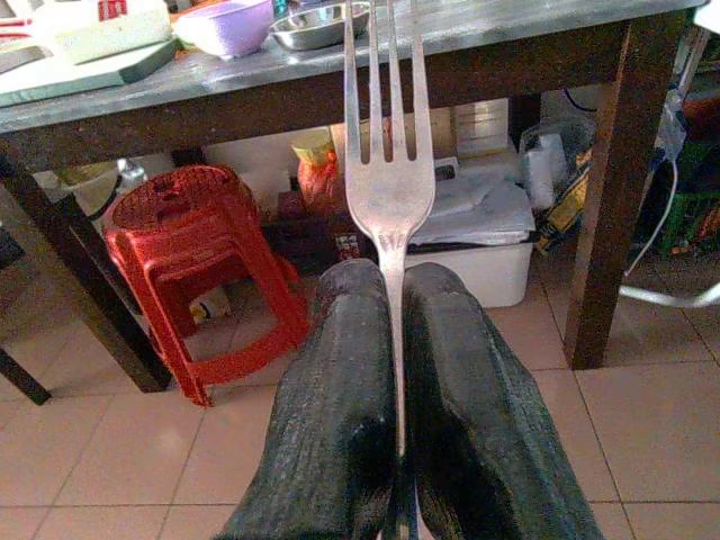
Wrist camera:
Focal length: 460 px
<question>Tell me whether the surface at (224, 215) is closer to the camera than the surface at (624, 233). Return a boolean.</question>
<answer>False</answer>
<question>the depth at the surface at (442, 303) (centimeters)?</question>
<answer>7.6 cm.</answer>
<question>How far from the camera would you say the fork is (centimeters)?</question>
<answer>11.5 cm.</answer>
